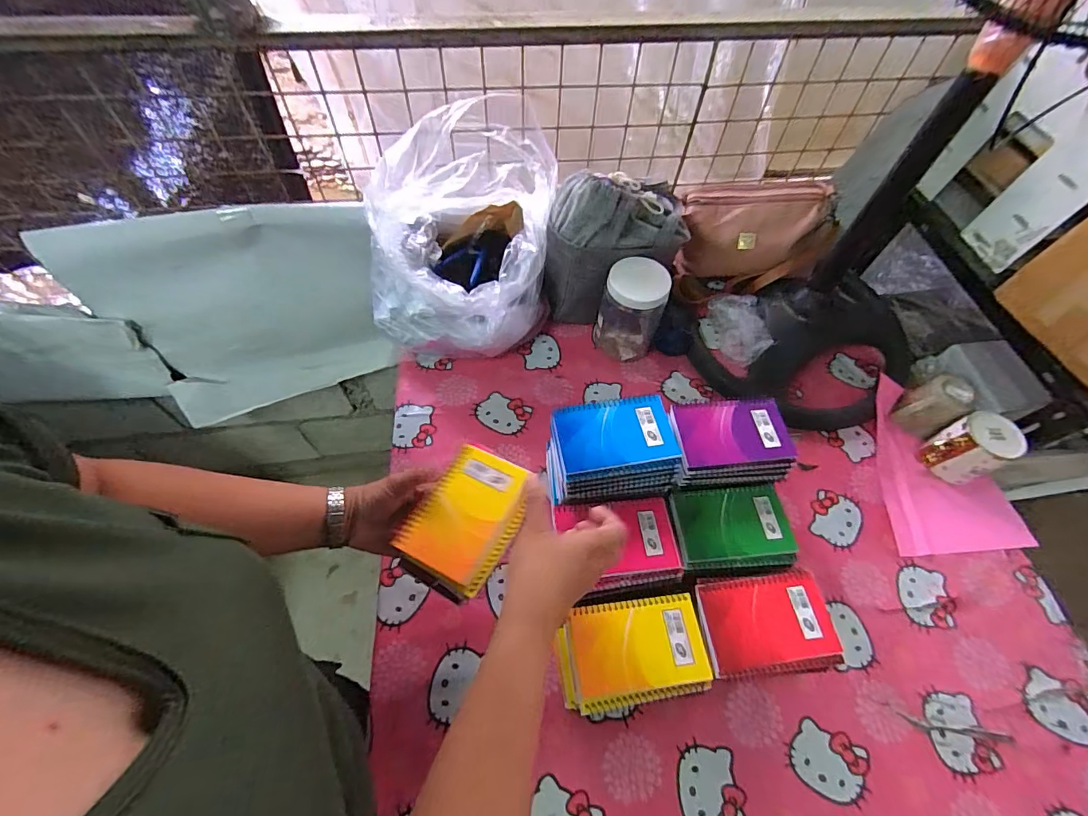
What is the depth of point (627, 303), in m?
0.739
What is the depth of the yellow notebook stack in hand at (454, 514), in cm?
46.9
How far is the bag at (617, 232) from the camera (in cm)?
77.6
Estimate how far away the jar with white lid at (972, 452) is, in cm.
69.8
